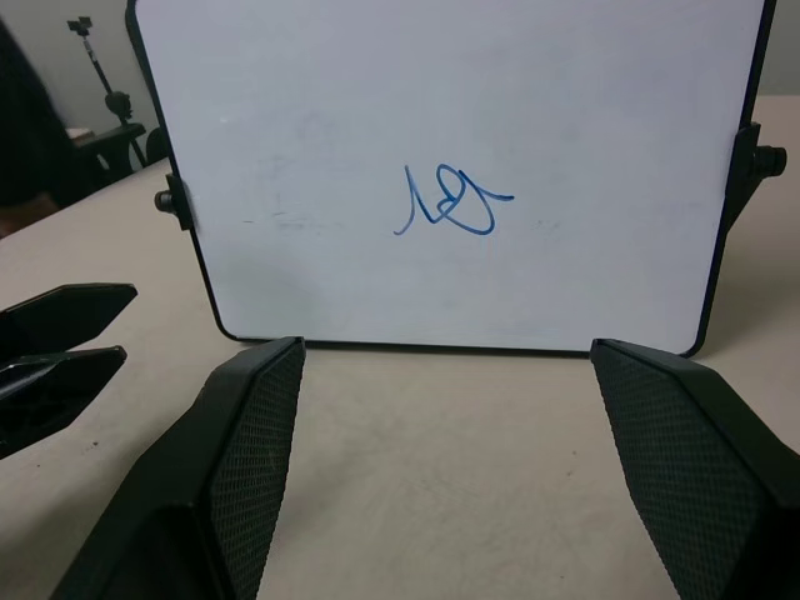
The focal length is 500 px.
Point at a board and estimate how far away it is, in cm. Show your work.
Position in the image: (438, 101)
Endpoints: (168, 178), (764, 178)
Apparent size = 764 - 168 = 596 px
Actual size ~ 29.4 cm
Depth = focal length * actual size / apparent size = 500 * 29.4 / 596 = 24.7 cm
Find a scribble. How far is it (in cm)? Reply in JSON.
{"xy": [450, 206], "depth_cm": 24.7}
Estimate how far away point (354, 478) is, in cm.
22.6
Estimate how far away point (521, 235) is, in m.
0.244
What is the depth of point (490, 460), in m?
0.221
